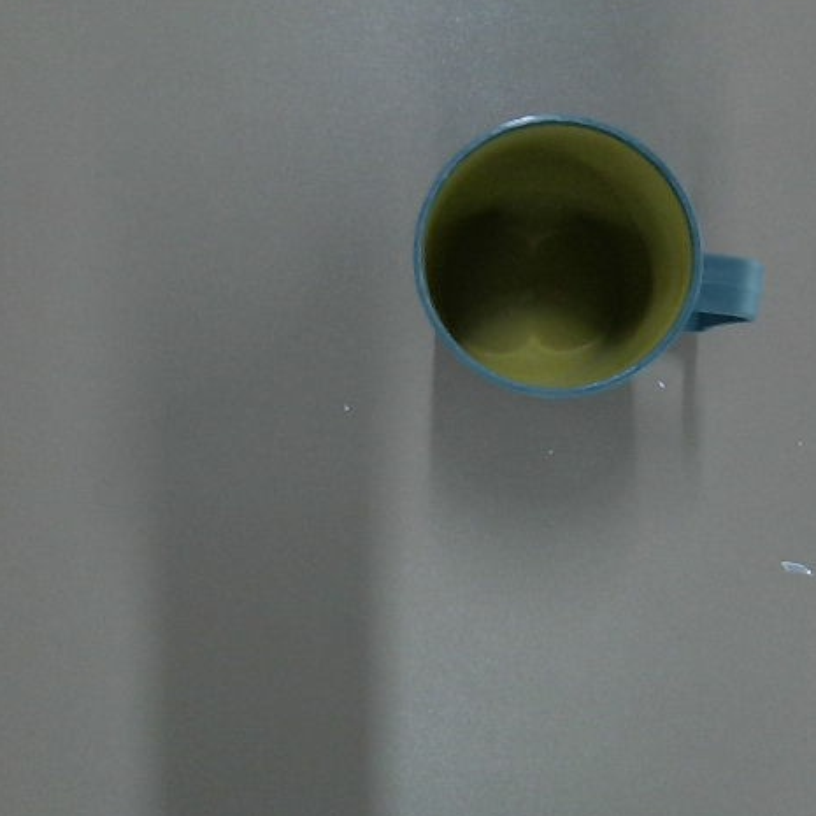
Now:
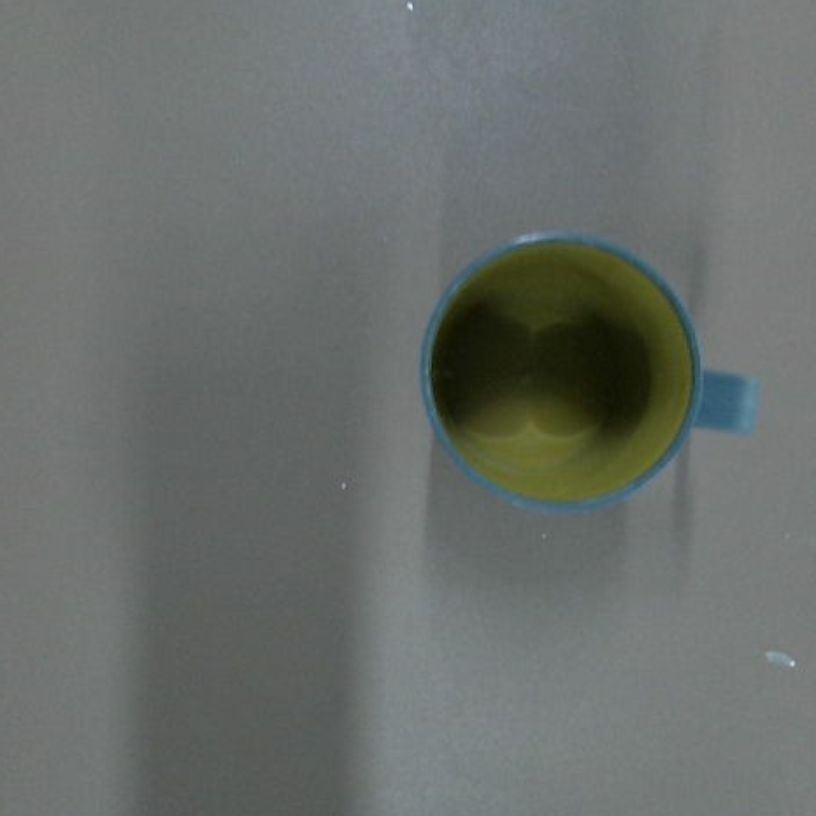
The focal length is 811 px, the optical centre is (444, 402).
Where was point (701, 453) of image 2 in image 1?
[709, 365]
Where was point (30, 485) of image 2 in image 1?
[37, 418]
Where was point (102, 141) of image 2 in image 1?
[96, 73]
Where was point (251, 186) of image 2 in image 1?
[245, 112]
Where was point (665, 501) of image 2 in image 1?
[674, 412]
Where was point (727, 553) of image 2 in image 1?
[739, 464]
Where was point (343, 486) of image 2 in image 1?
[347, 409]
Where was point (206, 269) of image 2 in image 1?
[203, 196]
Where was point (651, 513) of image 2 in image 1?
[660, 425]
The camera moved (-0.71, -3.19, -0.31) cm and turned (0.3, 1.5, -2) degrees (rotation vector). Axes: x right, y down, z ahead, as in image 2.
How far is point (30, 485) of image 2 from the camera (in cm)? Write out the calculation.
Same point in image 1: (37, 418)
Lens distortion: small
Without the rotation = (37, 418) rotated by (-0.3, -1.5, 2) degrees = (10, 408)
Parallax in y = 408 - 485 = -77 px
Pixels from centre = 408 - 402 = 6 px
Depth = (focal length · move down - pixels from centre · move ahead) / parallax = (811 · (-3.19) - 6 · (-0.31)) / (-77) = (-2587.09 - (-1.86)) / (-77) = -2585.23 / (-77) = 33.6 cm
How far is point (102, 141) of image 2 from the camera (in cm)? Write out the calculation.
Same point in image 1: (96, 73)
Lens distortion: small
Without the rotation = (96, 73) rotated by (-0.3, -1.5, 2) degrees = (83, 62)
Parallax in y = 62 - 141 = -79 px
Pixels from centre = 62 - 402 = -340 px
Depth = (focal length · move down - pixels from centre · move ahead) / parallax = (811 · (-3.19) - (-340) · (-0.31)) / (-79) = (-2587.09 - 105.4) / (-79) = -2692.49 / (-79) = 34.1 cm
